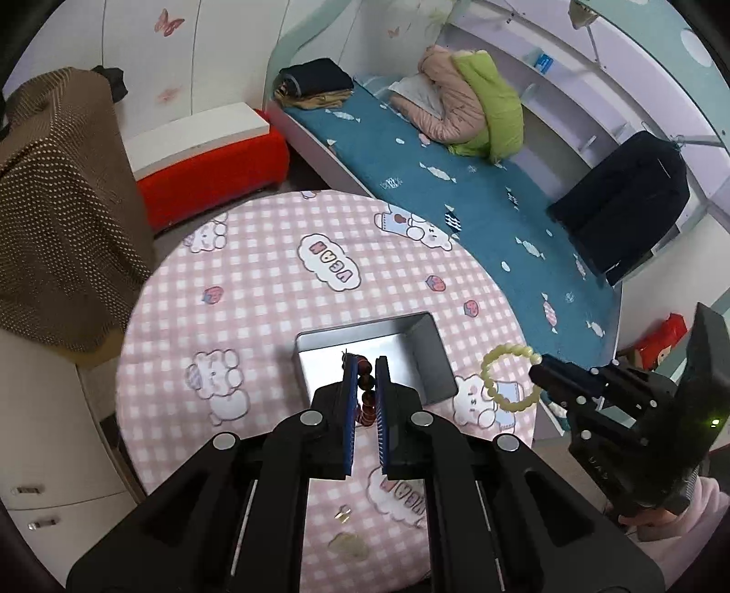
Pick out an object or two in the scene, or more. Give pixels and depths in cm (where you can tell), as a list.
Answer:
- grey metal box (424,361): 30.9 cm
- dark red bead bracelet (365,388)
- small clip (342,514): 22.2 cm
- covered chair (59,205)
- pink checked cloth (256,283): 31.7 cm
- pale pendant (347,545)

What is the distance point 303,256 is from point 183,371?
0.20 meters

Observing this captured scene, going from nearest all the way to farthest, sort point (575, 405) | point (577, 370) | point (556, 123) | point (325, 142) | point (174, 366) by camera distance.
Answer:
point (575, 405), point (577, 370), point (174, 366), point (325, 142), point (556, 123)

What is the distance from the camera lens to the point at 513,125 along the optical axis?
1.09m

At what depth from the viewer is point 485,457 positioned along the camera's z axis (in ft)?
0.21

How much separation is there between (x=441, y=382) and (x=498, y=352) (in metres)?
0.09

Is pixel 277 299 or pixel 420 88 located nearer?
pixel 277 299

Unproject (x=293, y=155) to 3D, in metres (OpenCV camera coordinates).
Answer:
(-0.351, -0.670, 1.214)

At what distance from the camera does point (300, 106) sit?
1.01 m

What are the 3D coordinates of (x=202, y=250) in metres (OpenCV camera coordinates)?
(-0.207, -0.055, 0.312)

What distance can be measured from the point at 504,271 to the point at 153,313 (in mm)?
980

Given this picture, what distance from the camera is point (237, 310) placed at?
295mm

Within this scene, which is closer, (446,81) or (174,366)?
(174,366)

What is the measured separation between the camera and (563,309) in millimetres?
914

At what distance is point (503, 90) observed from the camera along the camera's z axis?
100.3 cm

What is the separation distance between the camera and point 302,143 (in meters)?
1.05

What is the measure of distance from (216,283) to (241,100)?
48.76 inches

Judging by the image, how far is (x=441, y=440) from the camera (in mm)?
69
